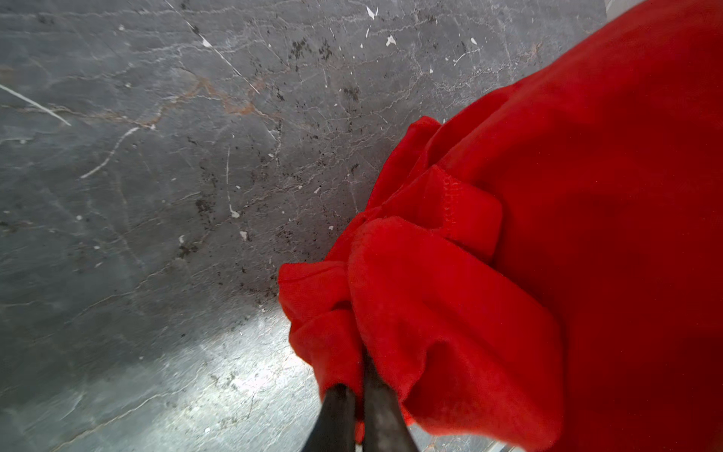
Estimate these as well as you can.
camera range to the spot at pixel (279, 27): 16.8 cm
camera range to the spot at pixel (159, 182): 13.3 cm
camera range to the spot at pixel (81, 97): 12.1 cm
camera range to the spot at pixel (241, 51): 15.6 cm
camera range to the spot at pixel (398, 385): 7.1 cm
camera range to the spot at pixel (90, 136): 12.1 cm
